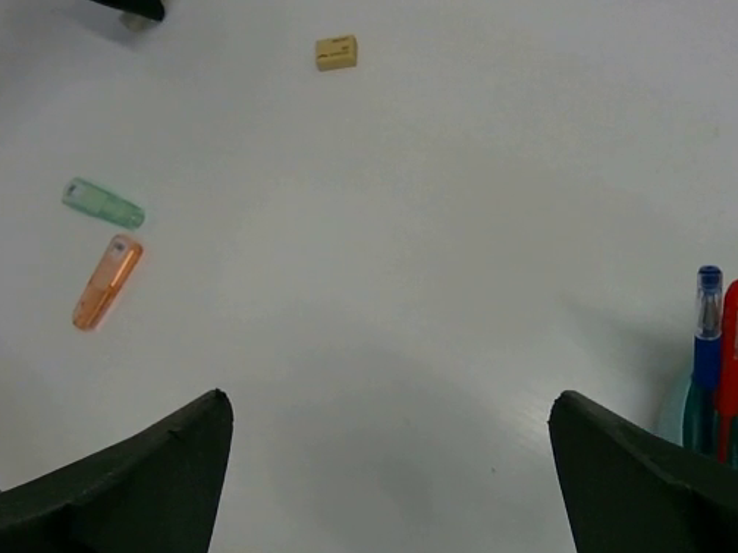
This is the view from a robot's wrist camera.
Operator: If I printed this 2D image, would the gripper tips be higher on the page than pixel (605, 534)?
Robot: yes
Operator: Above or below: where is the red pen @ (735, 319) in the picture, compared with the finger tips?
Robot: above
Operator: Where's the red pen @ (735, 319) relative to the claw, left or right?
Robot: right
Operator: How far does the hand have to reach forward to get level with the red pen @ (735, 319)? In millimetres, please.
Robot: 81
